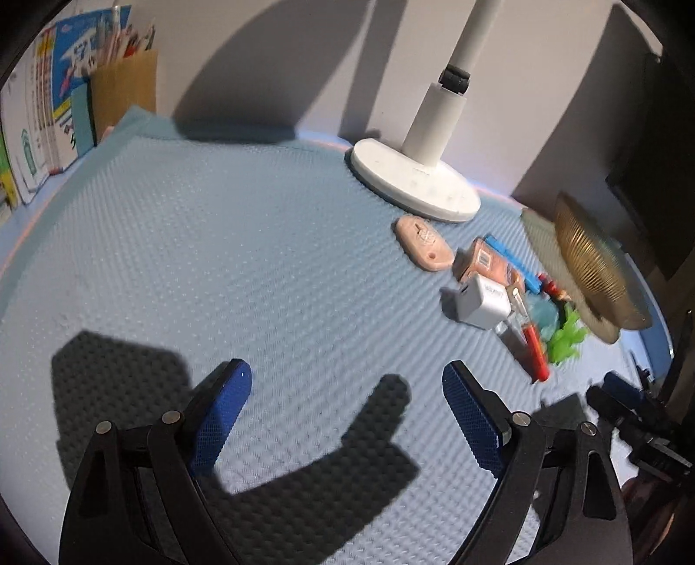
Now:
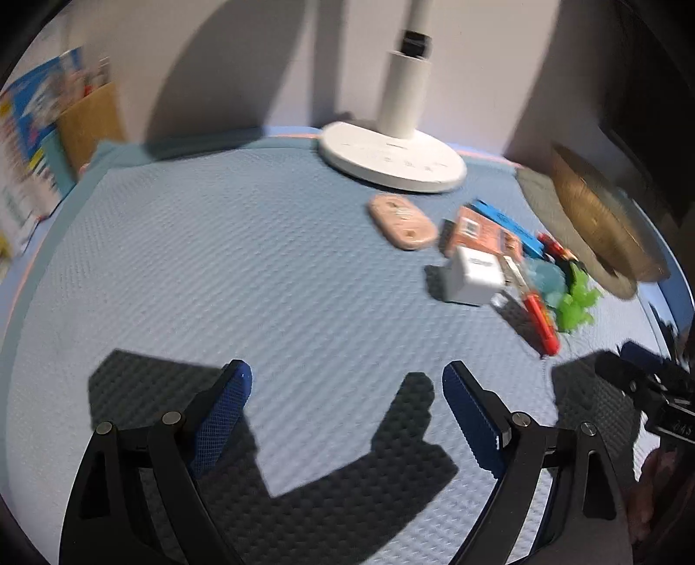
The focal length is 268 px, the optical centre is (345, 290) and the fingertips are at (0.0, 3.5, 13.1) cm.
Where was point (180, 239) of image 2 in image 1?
[200, 224]
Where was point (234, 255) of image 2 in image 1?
[254, 249]
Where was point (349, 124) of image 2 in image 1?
[380, 143]
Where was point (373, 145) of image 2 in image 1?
[401, 167]
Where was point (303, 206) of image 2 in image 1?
[331, 214]
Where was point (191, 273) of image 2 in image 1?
[206, 258]
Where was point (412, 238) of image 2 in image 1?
[432, 260]
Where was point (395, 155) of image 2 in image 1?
[420, 180]
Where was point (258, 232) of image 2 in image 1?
[283, 231]
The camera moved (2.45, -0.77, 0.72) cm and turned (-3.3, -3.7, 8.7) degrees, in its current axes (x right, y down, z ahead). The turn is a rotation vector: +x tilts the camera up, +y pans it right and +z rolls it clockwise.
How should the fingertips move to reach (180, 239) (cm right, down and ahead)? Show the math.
Same point in image 1: (200, 224)
Lens distortion: too large to triangulate
Depth by eye ~ 15.3 cm
Right of the camera ~ -11.0 cm
Down from the camera ~ -3.4 cm
From the fingertips = (right, down, depth) - fingertips = (-11.0, -3.4, 15.3) - (0.0, 3.5, 13.1) = (-11.0, -6.9, 2.2) cm
Is that point where the fingertips would close? no
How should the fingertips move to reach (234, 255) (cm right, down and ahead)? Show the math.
Same point in image 1: (254, 249)
Lens distortion: too large to triangulate
Depth by eye ~ 15.1 cm
Right of the camera ~ -6.7 cm
Down from the camera ~ -2.1 cm
From the fingertips = (right, down, depth) - fingertips = (-6.7, -2.1, 15.1) - (0.0, 3.5, 13.1) = (-6.7, -5.6, 2.0) cm
Is that point where the fingertips would close? no
